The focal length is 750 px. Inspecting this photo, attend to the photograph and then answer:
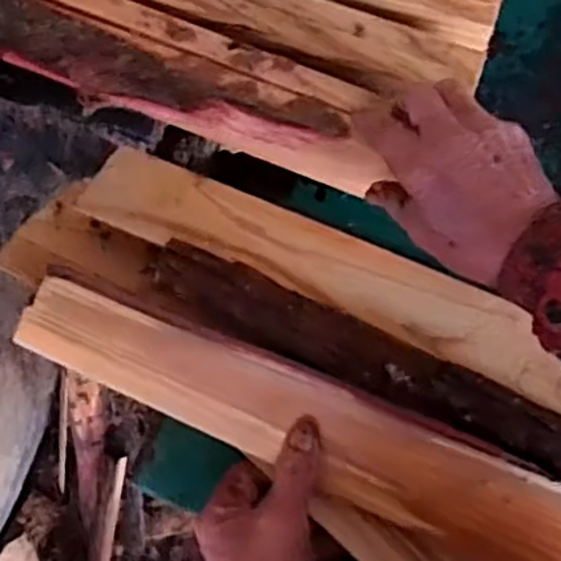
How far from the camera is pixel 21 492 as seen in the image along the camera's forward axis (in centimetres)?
122.0

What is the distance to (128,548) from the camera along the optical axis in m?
1.286

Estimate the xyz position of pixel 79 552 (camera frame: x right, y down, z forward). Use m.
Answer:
(-0.338, 0.446, 1.258)

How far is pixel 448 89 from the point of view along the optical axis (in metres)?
0.462

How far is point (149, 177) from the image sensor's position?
0.556 meters

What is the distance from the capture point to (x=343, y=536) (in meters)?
0.507

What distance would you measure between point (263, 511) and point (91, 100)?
32.1cm

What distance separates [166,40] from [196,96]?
0.043m

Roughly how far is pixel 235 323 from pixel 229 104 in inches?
5.90

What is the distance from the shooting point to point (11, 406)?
101.0cm

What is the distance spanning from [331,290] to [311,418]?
0.322ft

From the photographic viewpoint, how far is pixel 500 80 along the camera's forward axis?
631 mm

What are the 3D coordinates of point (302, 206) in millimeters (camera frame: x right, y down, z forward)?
(15, -59, 595)

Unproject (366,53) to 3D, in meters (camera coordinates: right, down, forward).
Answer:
(0.057, -0.156, 0.513)

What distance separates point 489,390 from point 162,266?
0.227 m

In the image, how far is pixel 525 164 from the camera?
43.4 cm

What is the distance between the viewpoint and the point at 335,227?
23.10 inches

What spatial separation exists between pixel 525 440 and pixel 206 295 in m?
0.218
